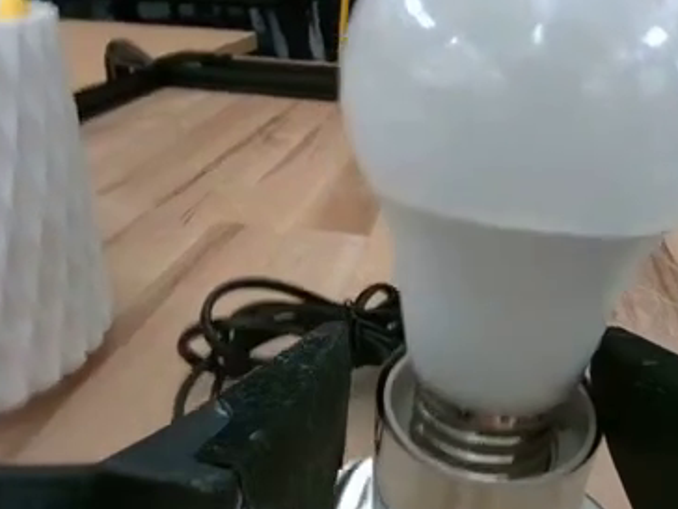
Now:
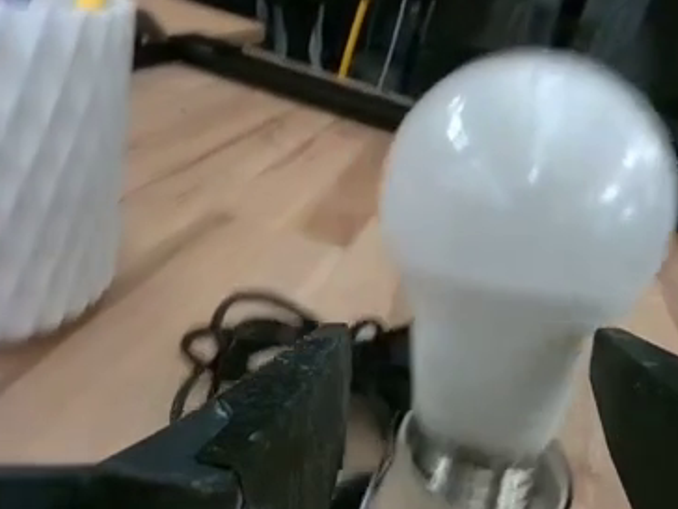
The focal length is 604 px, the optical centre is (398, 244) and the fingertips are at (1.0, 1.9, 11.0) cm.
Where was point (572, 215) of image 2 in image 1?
[602, 79]
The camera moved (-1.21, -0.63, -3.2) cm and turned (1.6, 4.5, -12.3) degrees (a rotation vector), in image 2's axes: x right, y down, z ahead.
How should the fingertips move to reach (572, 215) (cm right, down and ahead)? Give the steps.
Match in image 1: (602, 79)
Lens distortion: small
Without the rotation = (602, 79) rotated by (-1.6, -4.5, 12.3) degrees = (577, 141)
Shift in y = 141 - 215 = -74 px
Pixels from centre = 141 - 244 = -103 px
Depth = (focal length * move down - pixels from centre * move ahead) / shift = (604 * (-0.63) - (-103) * (-3.2)) / (-74) = (-380.52 - 329.6) / (-74) = -710.12 / (-74) = 9.6 cm
Right of the camera = (x - centre x) * depth / focal length = (572 - 398) * 9.6 / 604 = 2.8 cm
Down from the camera = (y - centre y) * depth / focal length = (215 - 244) * 9.6 / 604 = -0.5 cm
Offset = (right, down, depth) - fingertips = (2.8, -0.5, 9.6) - (1.0, 1.9, 11.0) = (1.8, -2.4, -1.4) cm
Is that point where the fingertips would close? no
